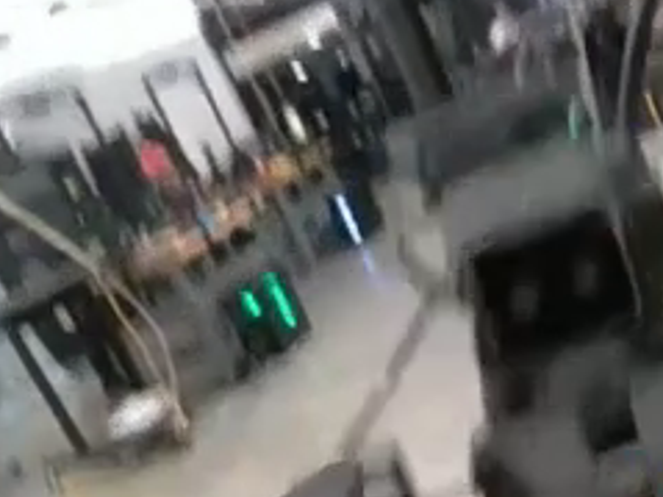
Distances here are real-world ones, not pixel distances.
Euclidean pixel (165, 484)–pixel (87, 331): 1.051 m
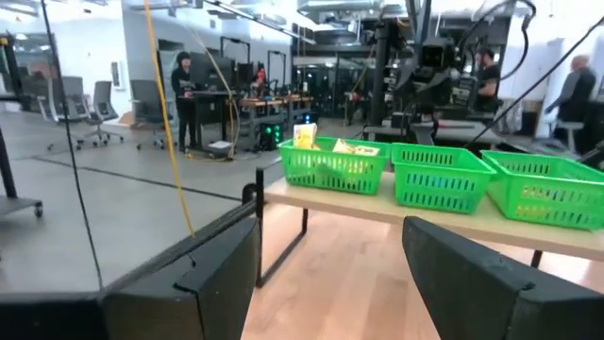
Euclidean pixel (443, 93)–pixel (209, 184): 3.142 m
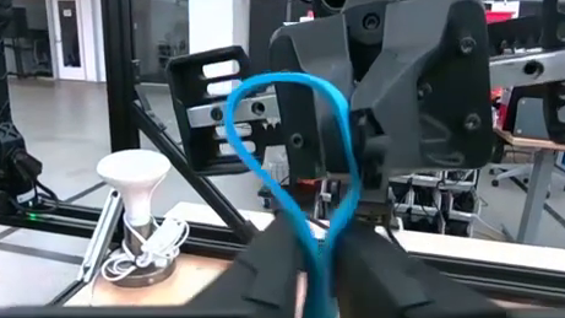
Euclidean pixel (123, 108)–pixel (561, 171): 4.281 m
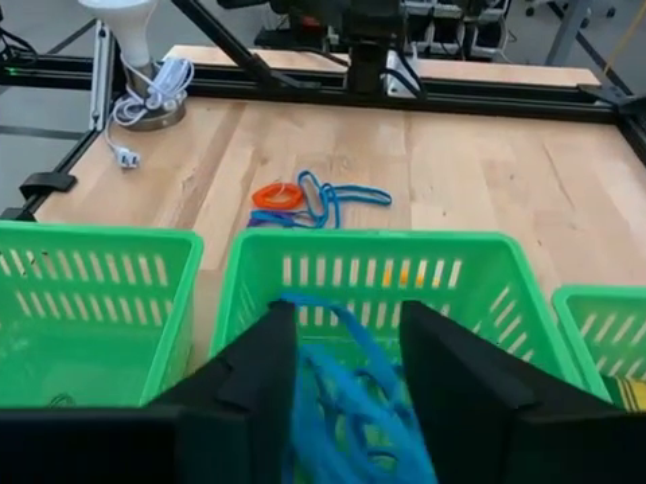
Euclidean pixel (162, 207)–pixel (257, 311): 0.344 m
